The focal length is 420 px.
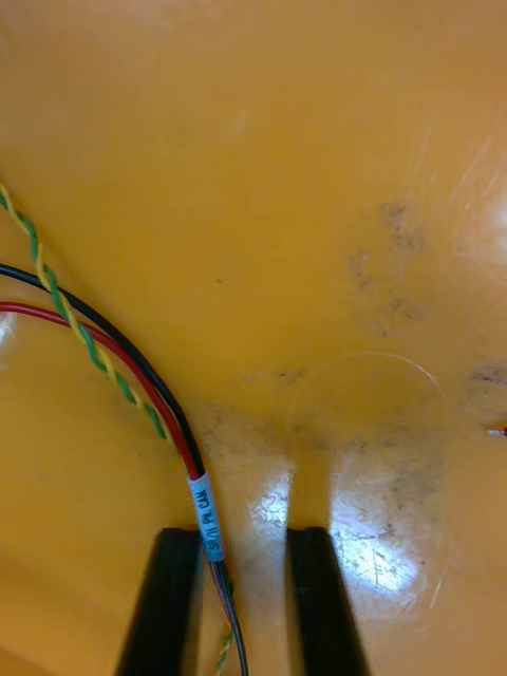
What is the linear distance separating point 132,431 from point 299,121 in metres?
0.069

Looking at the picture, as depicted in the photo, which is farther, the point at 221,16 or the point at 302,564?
the point at 302,564

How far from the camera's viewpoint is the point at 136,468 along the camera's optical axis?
0.096 meters

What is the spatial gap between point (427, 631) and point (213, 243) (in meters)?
0.112

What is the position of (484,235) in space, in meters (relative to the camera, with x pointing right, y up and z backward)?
(0.040, 0.017, -0.070)

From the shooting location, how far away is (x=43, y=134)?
7.0 centimetres

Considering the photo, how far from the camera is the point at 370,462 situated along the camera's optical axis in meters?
0.089

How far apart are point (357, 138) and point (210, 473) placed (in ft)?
0.240

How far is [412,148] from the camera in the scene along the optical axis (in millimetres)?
66

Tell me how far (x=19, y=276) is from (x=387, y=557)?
0.103 m

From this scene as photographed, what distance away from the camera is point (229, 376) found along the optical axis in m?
0.084

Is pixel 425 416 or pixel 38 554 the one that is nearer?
pixel 425 416

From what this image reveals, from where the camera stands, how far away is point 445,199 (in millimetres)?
68

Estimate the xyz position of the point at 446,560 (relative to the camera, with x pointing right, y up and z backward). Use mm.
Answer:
(48, -53, -98)

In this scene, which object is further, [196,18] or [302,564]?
[302,564]

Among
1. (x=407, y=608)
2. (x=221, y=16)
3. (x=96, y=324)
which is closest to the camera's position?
(x=221, y=16)

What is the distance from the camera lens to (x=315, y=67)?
0.207 feet

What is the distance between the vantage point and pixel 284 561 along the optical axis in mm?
100

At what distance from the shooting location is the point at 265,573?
10.5 cm

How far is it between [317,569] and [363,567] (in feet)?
0.069

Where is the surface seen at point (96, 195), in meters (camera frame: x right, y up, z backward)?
(-0.026, 0.025, -0.073)

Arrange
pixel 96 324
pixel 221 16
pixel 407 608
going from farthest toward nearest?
pixel 407 608, pixel 96 324, pixel 221 16
